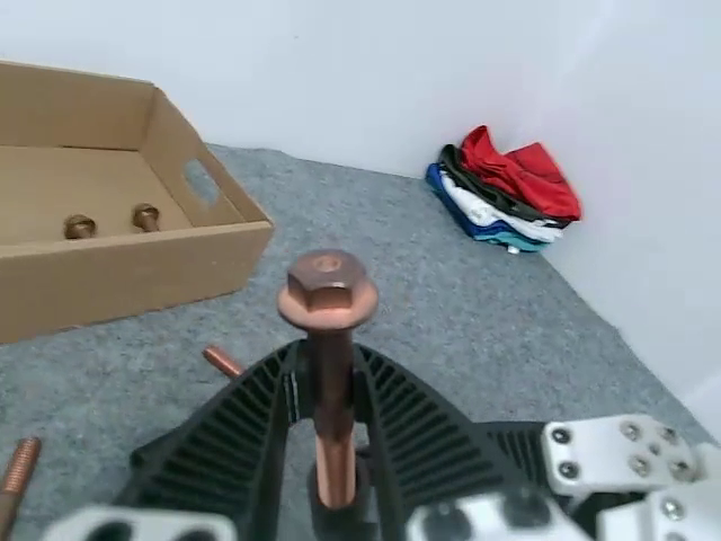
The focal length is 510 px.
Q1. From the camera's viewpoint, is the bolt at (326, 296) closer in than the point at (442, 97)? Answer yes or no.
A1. yes

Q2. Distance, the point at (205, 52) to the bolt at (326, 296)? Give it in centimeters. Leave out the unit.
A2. 45.2

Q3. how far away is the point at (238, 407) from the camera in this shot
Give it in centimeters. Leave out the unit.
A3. 10.1

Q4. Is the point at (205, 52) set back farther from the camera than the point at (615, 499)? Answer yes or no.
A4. yes

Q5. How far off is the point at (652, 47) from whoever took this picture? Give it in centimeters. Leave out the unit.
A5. 67.2

